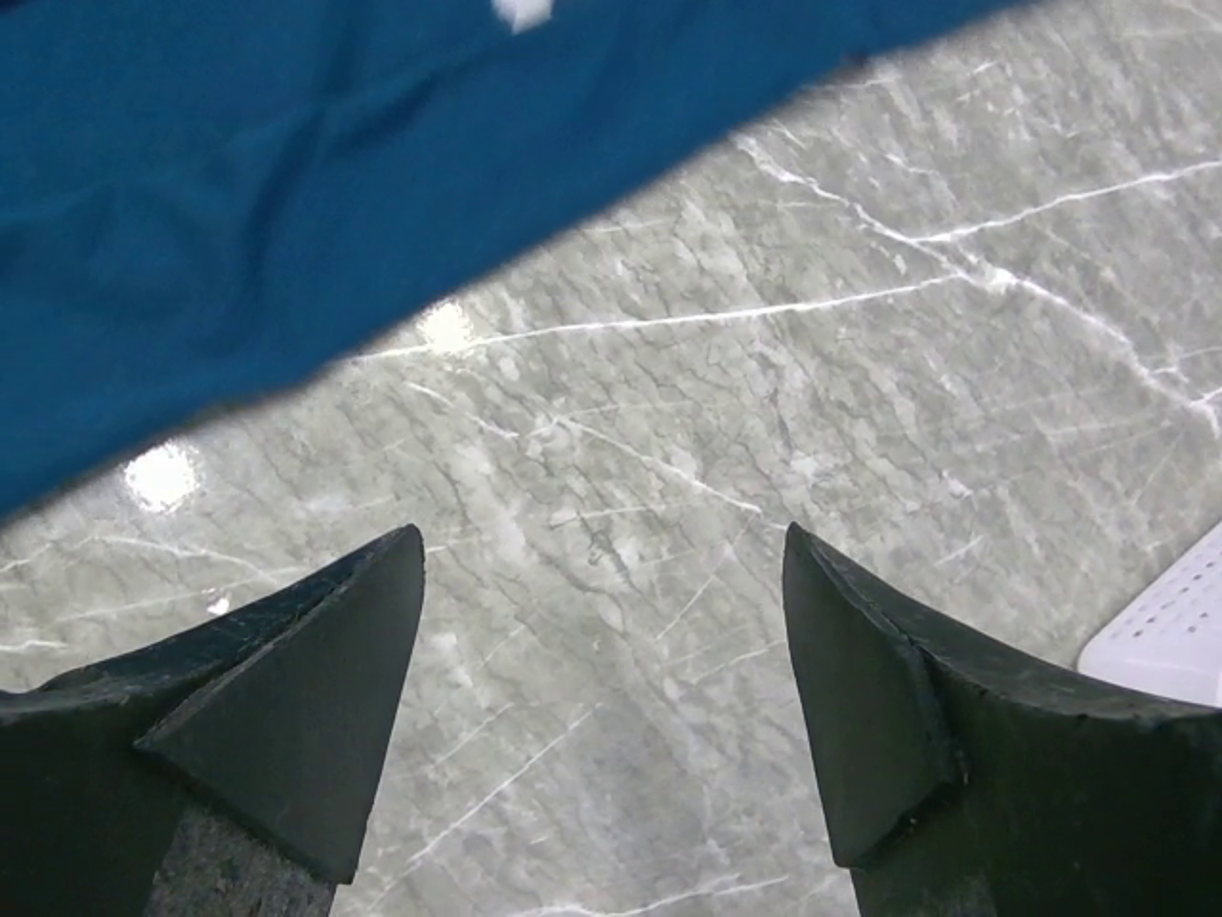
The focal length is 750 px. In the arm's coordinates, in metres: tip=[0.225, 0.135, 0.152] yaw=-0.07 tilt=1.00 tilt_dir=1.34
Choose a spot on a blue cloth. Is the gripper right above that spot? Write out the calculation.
Blue cloth: at (243, 182)
Going straight down, the gripper lands at: (522, 541)
Gap right in the image ≈ -0.105 m
Gap up in the image ≈ 0.129 m
Image right, in the arm's axes = (cos(yaw), sin(yaw)) = (cos(-0.07), sin(-0.07)) = (0.998, -0.070)
Image up, in the arm's axes = (-sin(yaw), cos(yaw)) = (0.070, 0.998)
Move = gap right * image right + gap up * image up = -0.105 * (0.998, -0.070) + 0.129 * (0.070, 0.998) = (-0.096, 0.136) m
Goal = tip + move = (0.225, 0.135) + (-0.096, 0.136) = (0.129, 0.271) m
Length of the move = sqrt((-0.096)^2 + 0.136^2) = 0.166 m
Lined up (within 0.02 m)? 0.166 >= 0.02, so no
